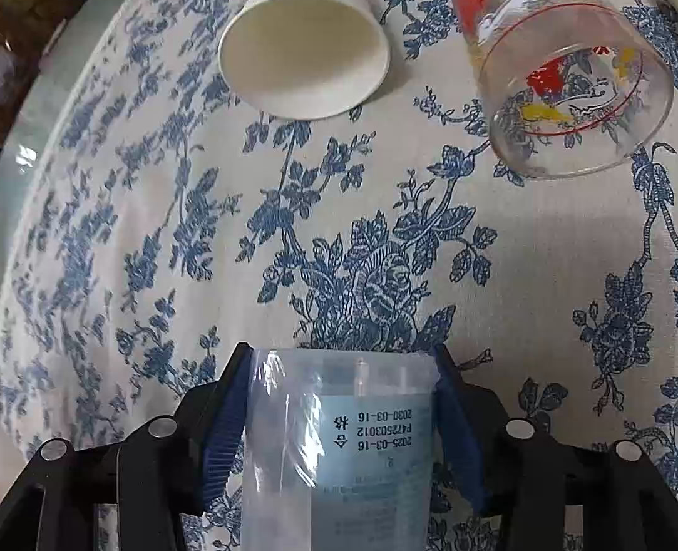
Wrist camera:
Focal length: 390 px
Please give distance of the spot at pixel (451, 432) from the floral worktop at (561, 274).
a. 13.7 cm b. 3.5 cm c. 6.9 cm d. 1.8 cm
c
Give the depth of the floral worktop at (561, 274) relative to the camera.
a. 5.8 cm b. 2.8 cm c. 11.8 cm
c
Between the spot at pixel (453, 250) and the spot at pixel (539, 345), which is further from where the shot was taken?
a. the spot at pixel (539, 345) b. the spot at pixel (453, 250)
b
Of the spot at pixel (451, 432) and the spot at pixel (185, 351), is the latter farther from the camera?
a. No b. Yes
b
